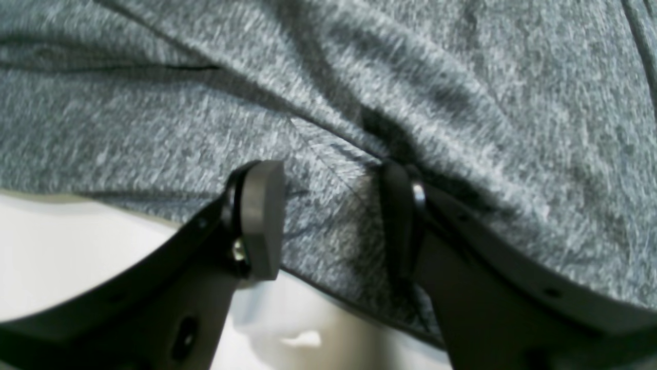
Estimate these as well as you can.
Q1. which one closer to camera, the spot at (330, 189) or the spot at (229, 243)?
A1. spot at (229, 243)

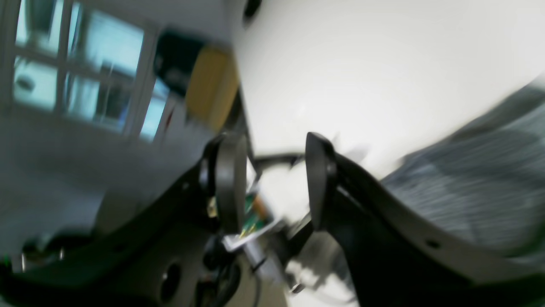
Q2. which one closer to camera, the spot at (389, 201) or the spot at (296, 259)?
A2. spot at (389, 201)

